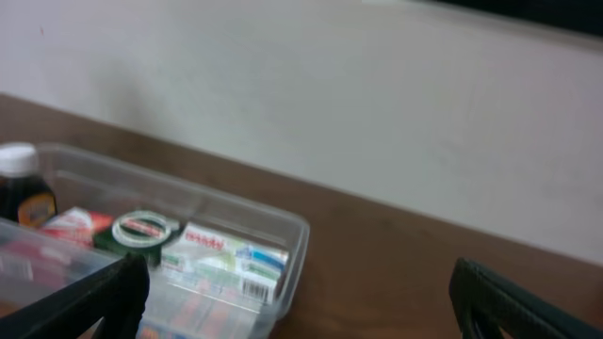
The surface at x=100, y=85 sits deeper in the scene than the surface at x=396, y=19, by 0.148 m.
